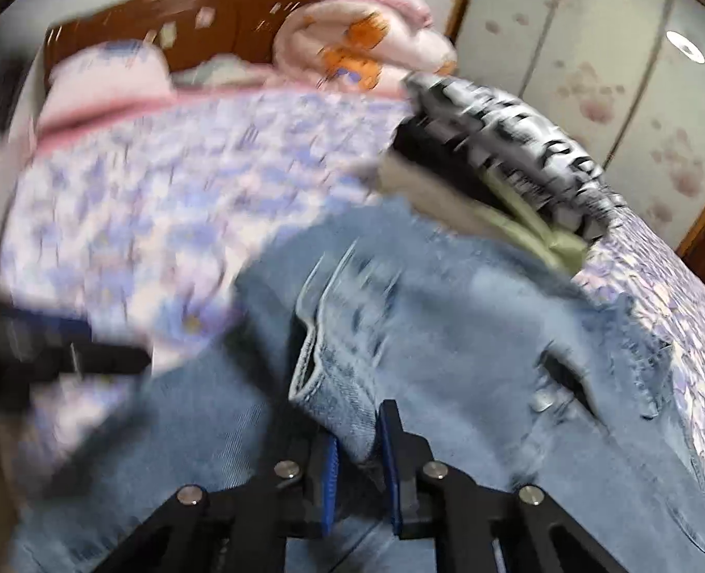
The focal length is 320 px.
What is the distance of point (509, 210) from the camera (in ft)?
1.009

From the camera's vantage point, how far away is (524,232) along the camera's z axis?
0.301 metres

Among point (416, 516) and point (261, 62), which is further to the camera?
point (261, 62)

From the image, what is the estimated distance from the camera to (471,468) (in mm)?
141

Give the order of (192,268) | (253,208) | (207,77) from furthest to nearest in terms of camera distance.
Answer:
(207,77) → (253,208) → (192,268)

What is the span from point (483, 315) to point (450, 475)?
162 mm

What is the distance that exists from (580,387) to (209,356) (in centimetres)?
27.5

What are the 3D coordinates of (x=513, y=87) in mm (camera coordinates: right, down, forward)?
(1059, -1388, 1637)

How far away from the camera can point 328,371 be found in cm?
12.7

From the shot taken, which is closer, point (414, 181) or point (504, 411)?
point (504, 411)

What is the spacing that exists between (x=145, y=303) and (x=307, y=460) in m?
0.181

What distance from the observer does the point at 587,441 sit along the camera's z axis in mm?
176

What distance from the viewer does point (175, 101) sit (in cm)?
59.8

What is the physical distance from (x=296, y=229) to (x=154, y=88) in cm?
75.4

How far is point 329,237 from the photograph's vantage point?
0.227m

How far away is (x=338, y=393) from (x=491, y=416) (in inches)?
4.28

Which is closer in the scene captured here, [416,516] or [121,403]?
[416,516]

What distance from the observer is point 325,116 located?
580mm

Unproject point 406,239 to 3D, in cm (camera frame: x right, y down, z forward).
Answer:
(4.4, -3.9, 26.0)

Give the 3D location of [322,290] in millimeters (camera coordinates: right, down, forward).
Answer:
(-17, 2, 185)

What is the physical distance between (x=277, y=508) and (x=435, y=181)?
35.8cm

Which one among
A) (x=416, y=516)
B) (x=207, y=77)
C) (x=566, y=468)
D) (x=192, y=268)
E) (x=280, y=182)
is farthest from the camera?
(x=207, y=77)

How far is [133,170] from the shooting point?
0.328 meters
